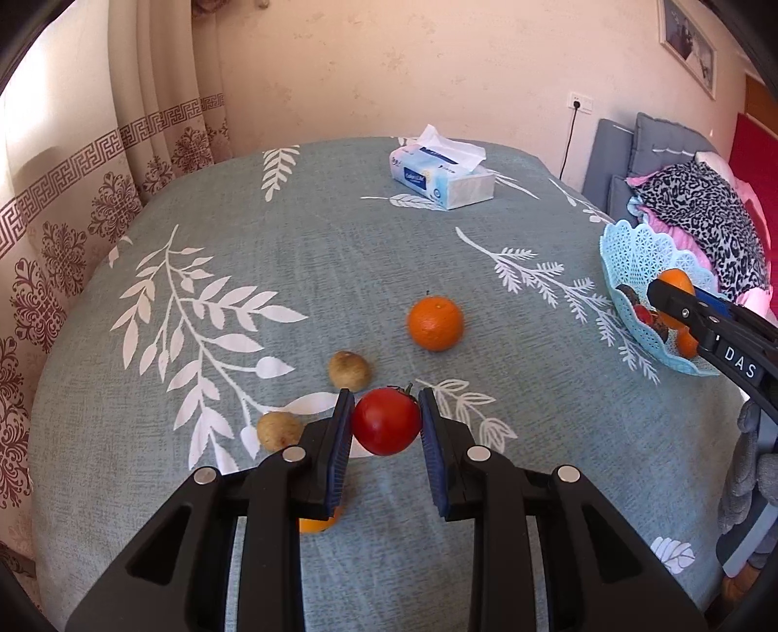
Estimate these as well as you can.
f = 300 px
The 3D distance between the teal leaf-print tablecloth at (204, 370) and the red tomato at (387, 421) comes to 7 inches.
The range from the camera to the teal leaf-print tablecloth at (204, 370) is 8 inches.
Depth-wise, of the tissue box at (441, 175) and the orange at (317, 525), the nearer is the orange.
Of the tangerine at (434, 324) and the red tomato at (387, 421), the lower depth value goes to the red tomato.
